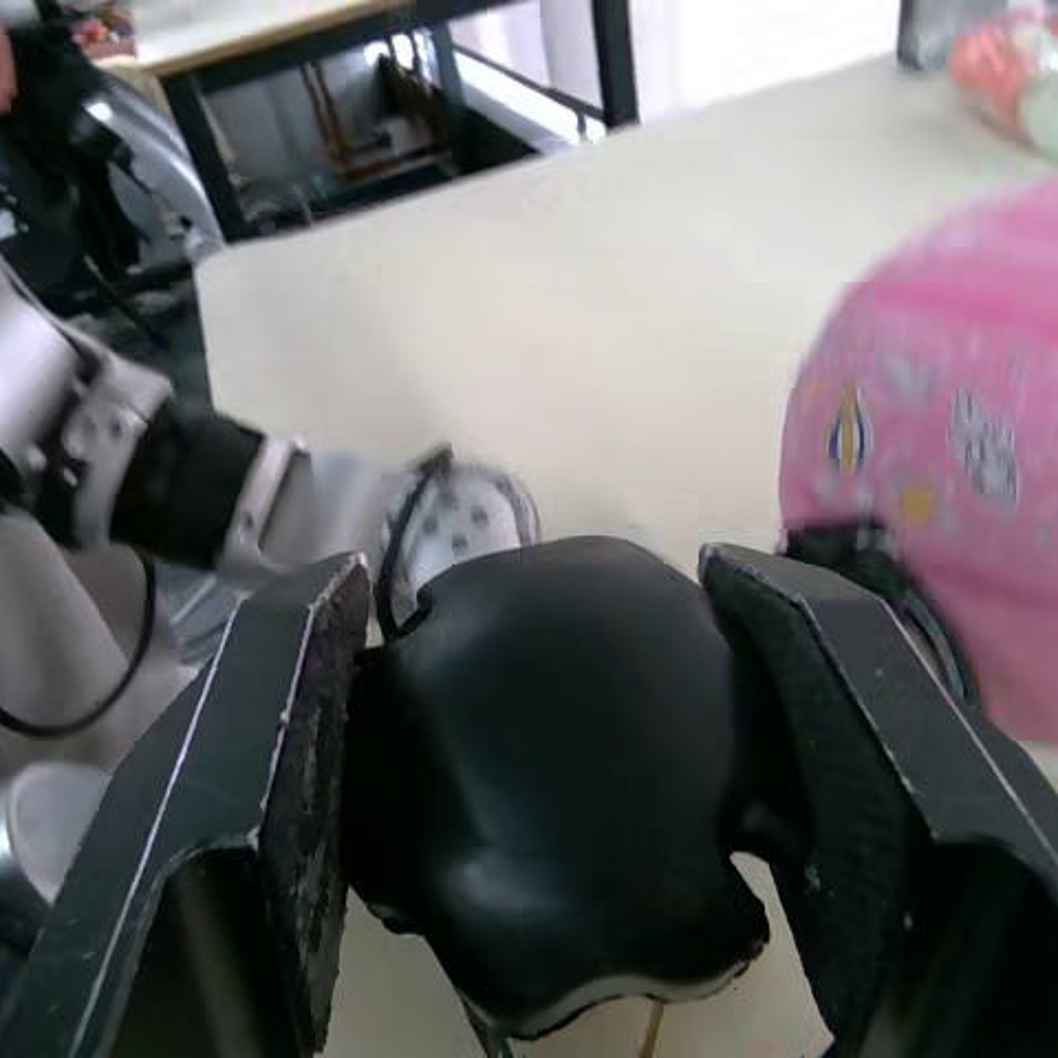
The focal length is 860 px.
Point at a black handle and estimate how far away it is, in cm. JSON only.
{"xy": [552, 792], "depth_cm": 7.0}
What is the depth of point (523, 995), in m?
0.067
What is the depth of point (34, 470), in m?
0.289
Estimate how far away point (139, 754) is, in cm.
6.4
